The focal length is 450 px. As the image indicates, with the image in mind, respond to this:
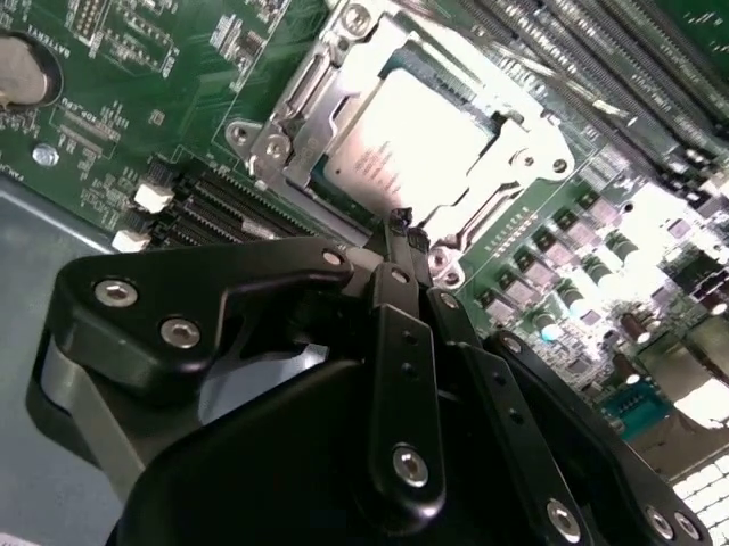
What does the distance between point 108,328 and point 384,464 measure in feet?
0.147

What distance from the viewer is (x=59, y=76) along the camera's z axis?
144 millimetres

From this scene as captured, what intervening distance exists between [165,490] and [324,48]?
123mm

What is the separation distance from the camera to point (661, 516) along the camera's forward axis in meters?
0.078

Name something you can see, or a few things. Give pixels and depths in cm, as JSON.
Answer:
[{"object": "cpu cover", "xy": [518, 141], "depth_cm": 14.5}]

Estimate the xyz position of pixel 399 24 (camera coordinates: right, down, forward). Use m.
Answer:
(0.010, -0.072, 0.130)

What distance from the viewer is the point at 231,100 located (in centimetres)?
14.7

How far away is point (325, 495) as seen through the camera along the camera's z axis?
6.2cm

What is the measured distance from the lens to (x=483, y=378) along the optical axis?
9.0 centimetres

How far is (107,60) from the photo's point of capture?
14.1 centimetres

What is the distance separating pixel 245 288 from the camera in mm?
88

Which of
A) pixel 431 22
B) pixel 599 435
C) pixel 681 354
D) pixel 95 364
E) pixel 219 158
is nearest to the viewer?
pixel 95 364

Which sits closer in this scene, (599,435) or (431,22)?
(599,435)

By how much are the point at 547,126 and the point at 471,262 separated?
0.055 meters

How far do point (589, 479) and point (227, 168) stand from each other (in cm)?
13.9

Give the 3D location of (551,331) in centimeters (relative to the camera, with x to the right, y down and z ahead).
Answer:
(7.5, 2.4, 17.9)

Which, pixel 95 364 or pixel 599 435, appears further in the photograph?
pixel 599 435

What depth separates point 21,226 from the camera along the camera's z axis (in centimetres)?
16.3
